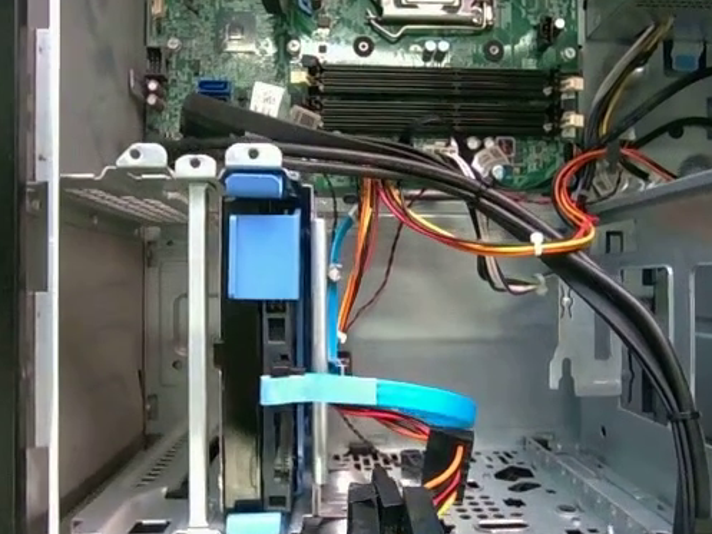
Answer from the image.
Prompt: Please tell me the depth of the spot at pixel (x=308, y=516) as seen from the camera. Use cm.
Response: around 18.7 cm

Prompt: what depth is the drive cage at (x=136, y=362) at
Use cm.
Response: around 30.4 cm

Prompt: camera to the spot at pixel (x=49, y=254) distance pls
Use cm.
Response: around 16.4 cm

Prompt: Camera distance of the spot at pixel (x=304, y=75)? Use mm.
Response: around 302 mm

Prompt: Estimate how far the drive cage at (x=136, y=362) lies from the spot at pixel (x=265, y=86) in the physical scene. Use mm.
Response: around 162 mm

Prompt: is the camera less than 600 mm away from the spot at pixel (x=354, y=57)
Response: yes

